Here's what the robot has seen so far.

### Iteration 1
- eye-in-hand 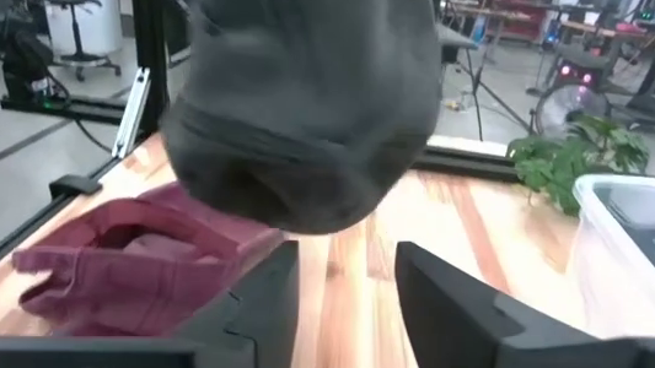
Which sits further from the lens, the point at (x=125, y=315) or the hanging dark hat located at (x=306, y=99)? The point at (x=125, y=315)
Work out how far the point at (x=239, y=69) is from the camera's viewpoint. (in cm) 13.7 cm
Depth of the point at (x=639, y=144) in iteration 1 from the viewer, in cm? 57.2 cm
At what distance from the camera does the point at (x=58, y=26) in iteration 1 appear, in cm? 345.8 cm

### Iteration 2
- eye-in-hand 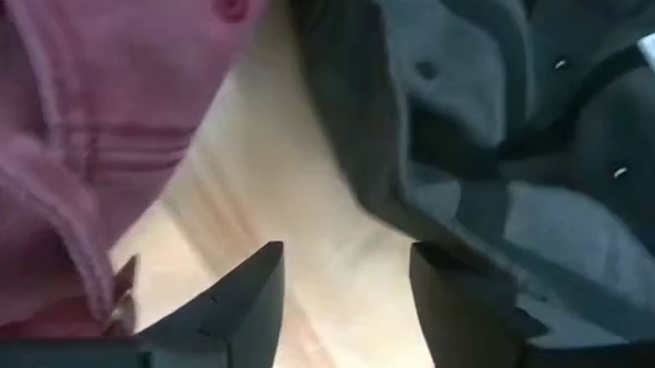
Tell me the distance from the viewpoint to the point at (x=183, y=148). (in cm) 11.8 cm

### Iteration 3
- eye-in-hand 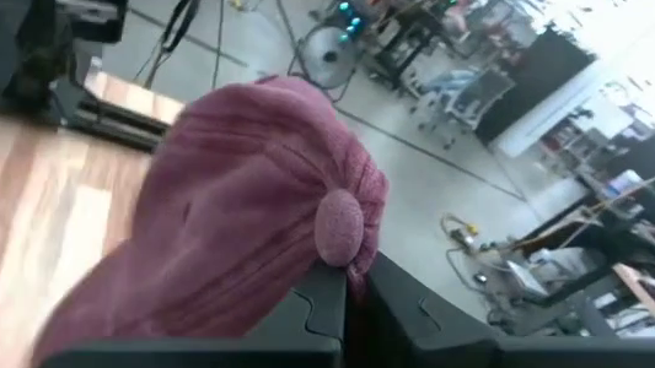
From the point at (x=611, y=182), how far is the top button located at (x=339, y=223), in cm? 344.6 cm

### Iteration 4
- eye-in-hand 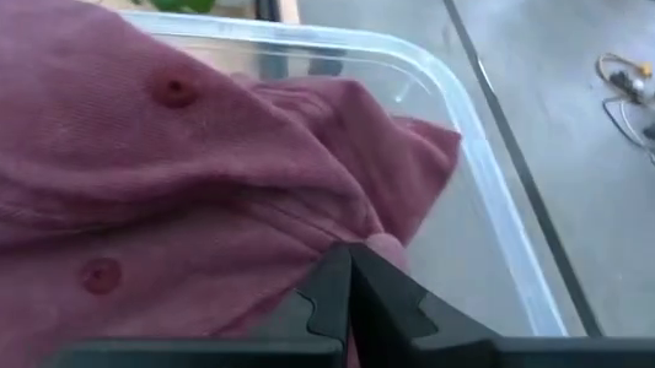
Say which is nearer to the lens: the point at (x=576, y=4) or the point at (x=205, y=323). The point at (x=205, y=323)
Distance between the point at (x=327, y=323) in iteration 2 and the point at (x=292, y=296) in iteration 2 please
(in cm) 2.1 cm
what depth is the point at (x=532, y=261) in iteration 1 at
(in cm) 49.8 cm
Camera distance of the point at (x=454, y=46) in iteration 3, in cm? 457.6 cm
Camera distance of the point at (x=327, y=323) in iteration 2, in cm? 15.8 cm
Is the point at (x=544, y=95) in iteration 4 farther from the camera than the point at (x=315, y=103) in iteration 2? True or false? True
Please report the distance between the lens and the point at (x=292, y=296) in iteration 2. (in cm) 14.8 cm
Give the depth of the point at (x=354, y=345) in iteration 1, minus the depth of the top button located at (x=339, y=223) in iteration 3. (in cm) 25.7 cm
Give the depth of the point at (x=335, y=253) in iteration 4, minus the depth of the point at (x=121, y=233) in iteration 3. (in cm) -43.3 cm
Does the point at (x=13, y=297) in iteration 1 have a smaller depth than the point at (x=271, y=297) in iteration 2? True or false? False
